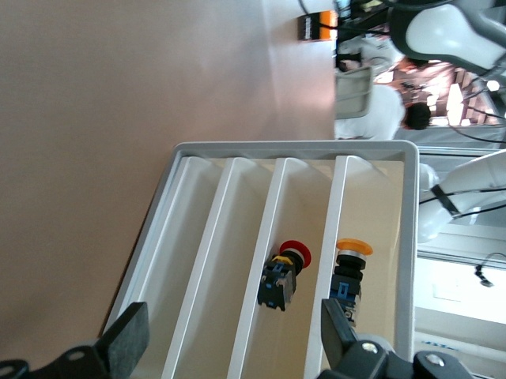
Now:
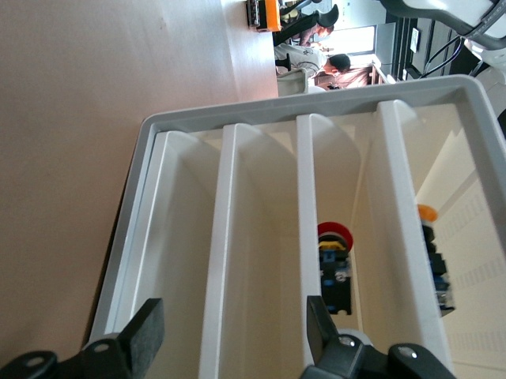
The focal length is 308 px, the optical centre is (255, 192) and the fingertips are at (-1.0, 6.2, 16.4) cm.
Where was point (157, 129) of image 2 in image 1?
[183, 154]
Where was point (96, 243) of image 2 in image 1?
[128, 236]
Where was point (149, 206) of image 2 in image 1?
[167, 212]
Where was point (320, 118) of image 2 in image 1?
[296, 161]
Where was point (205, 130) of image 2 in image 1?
[216, 158]
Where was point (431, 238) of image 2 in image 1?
[361, 268]
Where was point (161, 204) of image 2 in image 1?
[179, 209]
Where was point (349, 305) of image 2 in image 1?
[283, 304]
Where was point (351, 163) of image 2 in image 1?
[325, 194]
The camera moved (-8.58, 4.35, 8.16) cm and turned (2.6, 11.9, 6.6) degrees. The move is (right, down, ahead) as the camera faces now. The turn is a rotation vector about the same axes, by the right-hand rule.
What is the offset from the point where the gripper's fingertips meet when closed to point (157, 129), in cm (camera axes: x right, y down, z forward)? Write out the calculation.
Same point in image 1: (183, 154)
Lens distortion: small
Corrected for the turn = (183, 154) rotated by (-2.6, -11.9, -6.6) degrees = (108, 179)
Disparity in y = 179 - 129 = 50 px
Pixels from centre = 179 - 192 = -13 px
Depth = (focal length · move down - pixels from centre · move ahead) / disparity = (308 · 4.35 - (-13) · 8.16) / 50 = (1339.8 - (-106.08)) / 50 = 1445.88 / 50 = 28.9 cm
Right of the camera ≈ -9.3 cm
Down from the camera ≈ -6.1 cm
Offset = (right, down, depth) - fingertips = (-9.3, -6.1, 28.9) - (-1.0, 6.2, 16.4) = (-8.3, -12.3, 12.5) cm
Would closing now pinch that exact spot? no
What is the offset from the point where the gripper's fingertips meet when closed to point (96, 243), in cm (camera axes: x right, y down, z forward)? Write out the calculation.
Same point in image 1: (128, 236)
Lens distortion: small
Corrected for the turn = (128, 236) rotated by (-2.6, -11.9, -6.6) degrees = (51, 277)
Disparity in x = 51 - 96 = -45 px
Pixels from centre = 51 - 255 = -204 px
Depth = (focal length · move right - pixels from centre · move ahead) / disparity = (308 · (-8.58) - (-204) · 8.16) / (-45) = (-2642.64 - (-1664.64)) / (-45) = -978 / (-45) = 21.7 cm
Right of the camera = (x - centre x) · depth / focal length = (96 - 255) · 21.7 / 308 = -11.2 cm
Down from the camera = (y - centre y) · depth / focal length = (243 - 192) · 21.7 / 308 = 3.6 cm
Offset = (right, down, depth) - fingertips = (-11.2, 3.6, 21.7) - (-1.0, 6.2, 16.4) = (-10.2, -2.6, 5.3) cm
Would closing now pinch that exact spot? no
